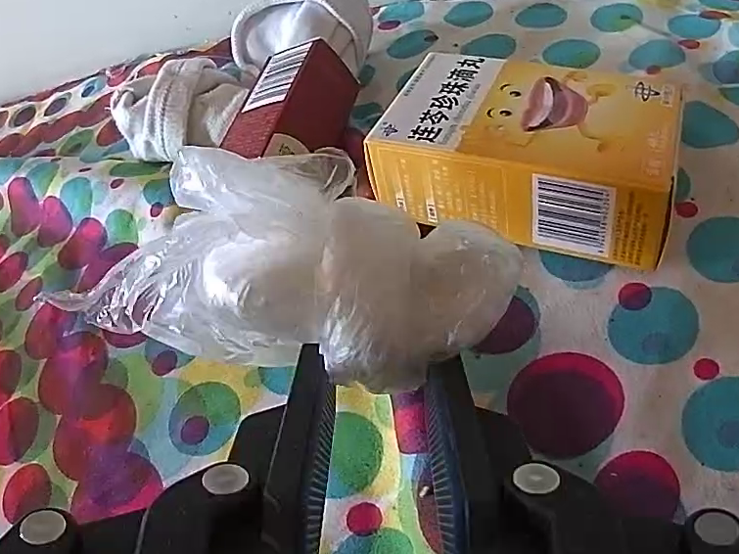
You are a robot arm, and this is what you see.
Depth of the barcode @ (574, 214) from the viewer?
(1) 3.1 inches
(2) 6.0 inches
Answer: (2)
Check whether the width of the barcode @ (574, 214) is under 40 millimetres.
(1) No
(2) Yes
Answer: (2)
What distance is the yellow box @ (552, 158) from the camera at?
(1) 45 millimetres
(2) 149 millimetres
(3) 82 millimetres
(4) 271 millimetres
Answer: (2)
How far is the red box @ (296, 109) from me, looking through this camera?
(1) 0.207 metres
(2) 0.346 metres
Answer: (1)
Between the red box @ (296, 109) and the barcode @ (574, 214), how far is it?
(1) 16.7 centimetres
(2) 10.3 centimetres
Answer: (2)
